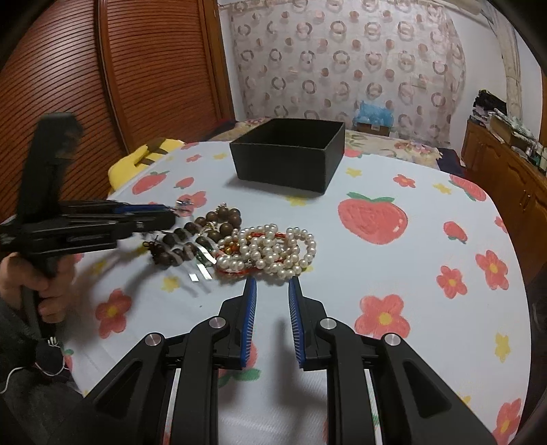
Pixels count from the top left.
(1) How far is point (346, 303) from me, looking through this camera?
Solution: 14.4 cm
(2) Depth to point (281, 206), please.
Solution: 23.8 cm
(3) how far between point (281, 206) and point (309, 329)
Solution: 17.4 cm
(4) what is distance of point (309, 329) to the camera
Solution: 7.8 cm
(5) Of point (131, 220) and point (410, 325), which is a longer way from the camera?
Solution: point (131, 220)
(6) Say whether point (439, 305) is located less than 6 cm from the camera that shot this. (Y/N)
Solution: N
